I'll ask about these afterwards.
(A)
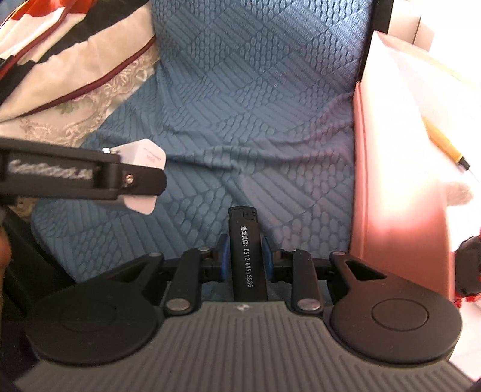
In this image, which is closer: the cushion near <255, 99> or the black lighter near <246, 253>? The black lighter.
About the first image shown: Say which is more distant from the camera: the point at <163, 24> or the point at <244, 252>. The point at <163, 24>.
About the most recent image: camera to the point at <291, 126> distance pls 281 mm.
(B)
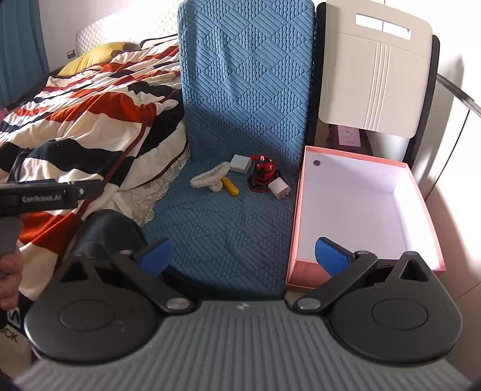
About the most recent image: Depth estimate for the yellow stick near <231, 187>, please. 577 mm.
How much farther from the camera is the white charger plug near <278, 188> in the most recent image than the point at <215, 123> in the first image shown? 263 mm.
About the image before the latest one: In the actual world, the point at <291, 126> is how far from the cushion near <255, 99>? 76 mm.
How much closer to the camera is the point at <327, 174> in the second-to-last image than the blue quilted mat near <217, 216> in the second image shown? 303 mm.
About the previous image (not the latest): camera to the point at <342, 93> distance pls 289 mm.
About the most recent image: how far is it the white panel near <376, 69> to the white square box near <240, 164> 443 mm.
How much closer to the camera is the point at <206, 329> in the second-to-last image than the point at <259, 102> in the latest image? 475 mm.
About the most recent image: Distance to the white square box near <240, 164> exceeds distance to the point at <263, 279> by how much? 213 mm.
